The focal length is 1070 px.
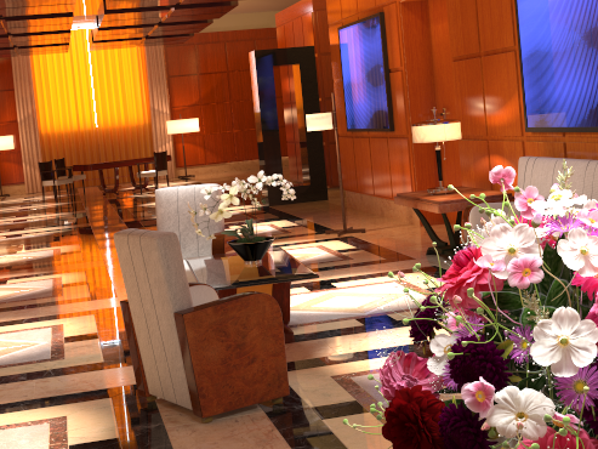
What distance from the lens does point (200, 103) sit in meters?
28.4

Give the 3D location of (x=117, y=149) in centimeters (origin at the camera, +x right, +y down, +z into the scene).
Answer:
(-473, -194, 2788)

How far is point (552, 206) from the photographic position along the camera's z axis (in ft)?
4.88

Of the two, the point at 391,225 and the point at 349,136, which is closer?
the point at 391,225

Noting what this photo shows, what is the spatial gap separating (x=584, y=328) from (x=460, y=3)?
9.57 meters

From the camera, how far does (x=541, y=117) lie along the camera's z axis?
352 inches

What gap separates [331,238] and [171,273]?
7.09m

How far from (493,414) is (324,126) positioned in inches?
436

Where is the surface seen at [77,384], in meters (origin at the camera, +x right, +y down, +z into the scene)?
(-1.32, 0.95, 6.49)

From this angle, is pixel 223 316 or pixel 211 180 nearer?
pixel 223 316

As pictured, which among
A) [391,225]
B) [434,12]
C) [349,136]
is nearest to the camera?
[434,12]

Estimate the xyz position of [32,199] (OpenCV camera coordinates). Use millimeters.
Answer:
(-6121, -578, 24699)

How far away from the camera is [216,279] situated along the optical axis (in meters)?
6.79

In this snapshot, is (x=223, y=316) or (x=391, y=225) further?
(x=391, y=225)

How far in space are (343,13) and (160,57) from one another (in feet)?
46.0

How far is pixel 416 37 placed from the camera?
12461 millimetres

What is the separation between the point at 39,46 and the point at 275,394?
18.1m

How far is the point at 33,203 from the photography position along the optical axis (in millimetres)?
23373

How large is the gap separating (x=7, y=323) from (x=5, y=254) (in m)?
5.30

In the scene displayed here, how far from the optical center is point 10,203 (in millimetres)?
24113

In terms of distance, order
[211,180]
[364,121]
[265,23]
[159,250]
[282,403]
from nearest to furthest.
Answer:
[159,250] < [282,403] < [364,121] < [211,180] < [265,23]

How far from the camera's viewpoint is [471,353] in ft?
4.48

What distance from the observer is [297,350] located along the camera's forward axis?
684cm
